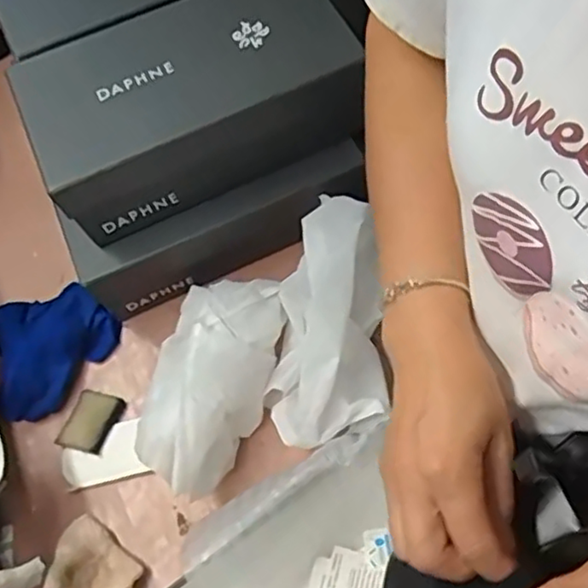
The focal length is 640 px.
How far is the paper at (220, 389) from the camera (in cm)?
60.2
